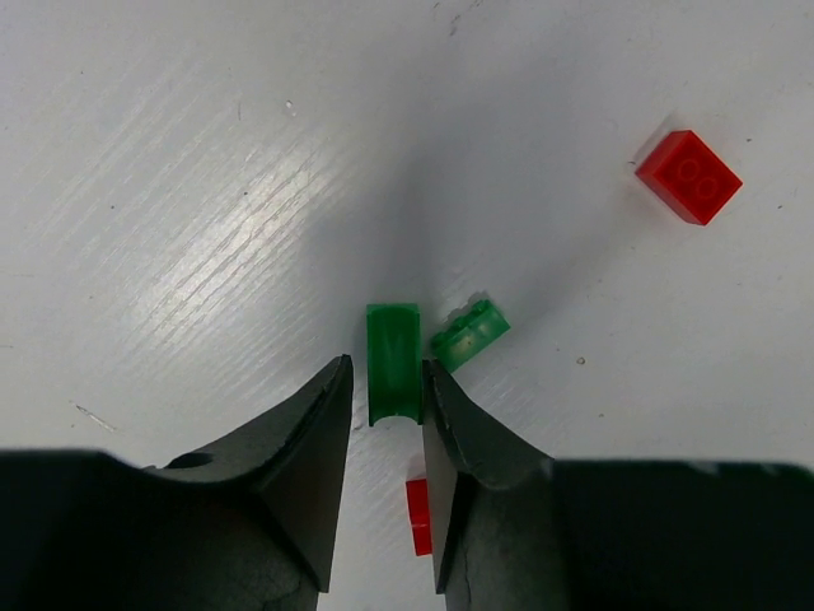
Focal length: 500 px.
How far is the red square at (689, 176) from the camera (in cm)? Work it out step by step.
Actual size ≈ 2.6 cm
Opposite edges: (657, 146), (722, 207)
Apparent size = √((722 - 657)² + (207 - 146)²) = 89 px
Depth = focal length · actual size / apparent size = 500 · 2.6 / 89 = 14.6 cm
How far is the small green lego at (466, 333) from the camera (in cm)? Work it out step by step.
Actual size ≈ 1.2 cm
Opposite edges: (455, 319), (479, 350)
Apparent size = √((479 - 455)² + (350 - 319)²) = 39 px
Depth = focal length · actual size / apparent size = 500 · 1.2 / 39 = 15.4 cm
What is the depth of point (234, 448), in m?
0.080
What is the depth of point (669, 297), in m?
0.162
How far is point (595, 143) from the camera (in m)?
0.146
